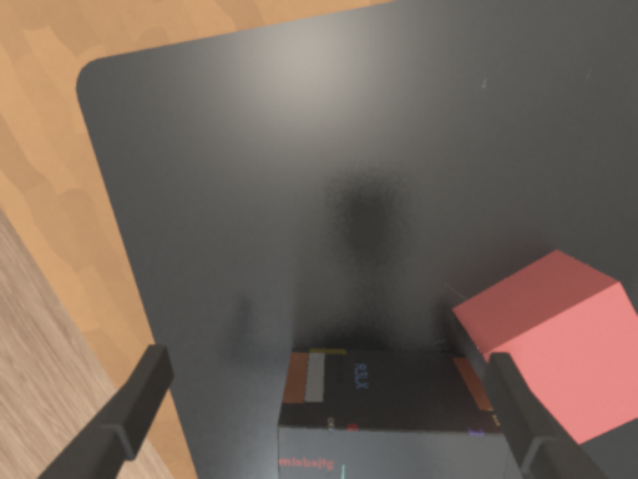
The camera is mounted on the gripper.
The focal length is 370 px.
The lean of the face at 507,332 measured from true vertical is 1 deg.
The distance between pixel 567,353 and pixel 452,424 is 6.3cm.
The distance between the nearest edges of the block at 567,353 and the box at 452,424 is 0.8cm.
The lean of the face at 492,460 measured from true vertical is 90 deg.
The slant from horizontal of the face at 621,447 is 0 deg.
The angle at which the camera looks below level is 74 deg.
